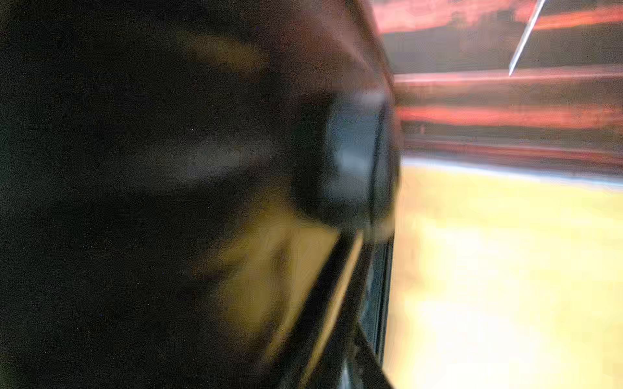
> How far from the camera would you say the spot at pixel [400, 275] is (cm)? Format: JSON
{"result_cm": 31.7}
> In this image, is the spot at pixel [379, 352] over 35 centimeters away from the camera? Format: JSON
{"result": false}
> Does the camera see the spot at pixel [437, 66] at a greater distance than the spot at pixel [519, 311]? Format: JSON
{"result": true}
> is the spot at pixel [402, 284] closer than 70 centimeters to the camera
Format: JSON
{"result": true}
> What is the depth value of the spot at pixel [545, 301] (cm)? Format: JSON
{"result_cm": 26.7}
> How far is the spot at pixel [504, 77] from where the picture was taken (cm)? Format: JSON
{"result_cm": 31.2}
